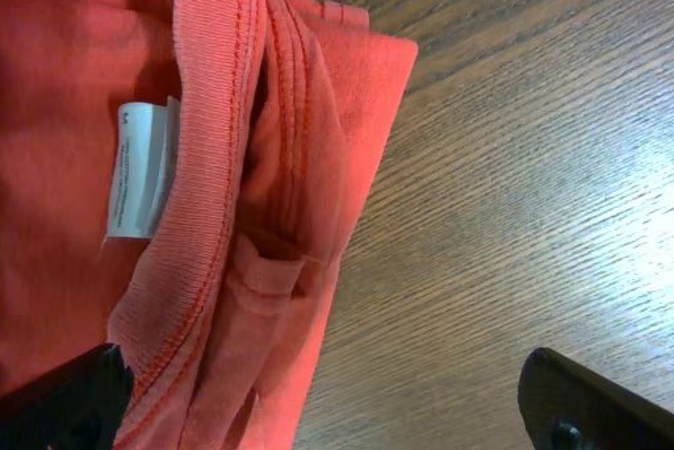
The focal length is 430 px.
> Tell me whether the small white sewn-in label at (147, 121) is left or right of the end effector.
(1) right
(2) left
2
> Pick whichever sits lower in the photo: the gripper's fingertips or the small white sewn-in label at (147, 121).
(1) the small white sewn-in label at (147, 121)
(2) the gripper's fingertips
2
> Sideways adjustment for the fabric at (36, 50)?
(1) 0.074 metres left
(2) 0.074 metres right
1
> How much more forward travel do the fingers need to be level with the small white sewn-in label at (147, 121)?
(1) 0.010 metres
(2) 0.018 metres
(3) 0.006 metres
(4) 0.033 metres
4
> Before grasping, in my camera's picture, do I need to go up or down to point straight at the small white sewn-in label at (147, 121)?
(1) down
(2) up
2
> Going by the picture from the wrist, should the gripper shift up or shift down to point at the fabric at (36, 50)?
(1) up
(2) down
1
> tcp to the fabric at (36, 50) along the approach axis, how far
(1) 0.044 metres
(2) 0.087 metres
1
